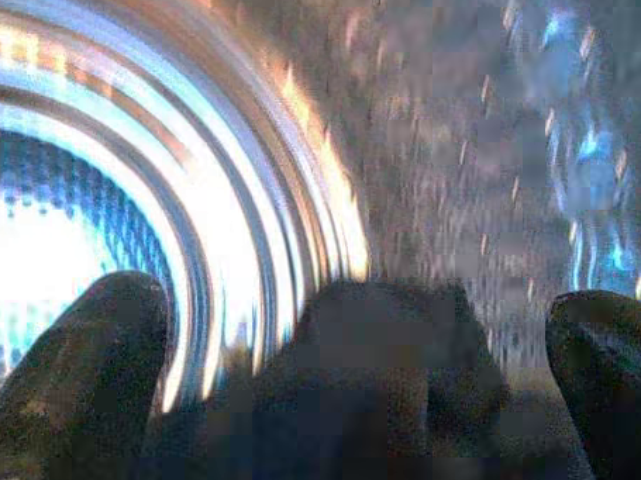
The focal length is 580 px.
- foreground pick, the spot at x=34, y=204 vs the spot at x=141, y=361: the spot at x=141, y=361
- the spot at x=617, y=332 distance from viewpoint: 8.0 cm
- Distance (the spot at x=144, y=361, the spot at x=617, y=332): 6.7 cm
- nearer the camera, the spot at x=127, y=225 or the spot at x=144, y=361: the spot at x=144, y=361
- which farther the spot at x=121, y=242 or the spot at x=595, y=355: the spot at x=121, y=242
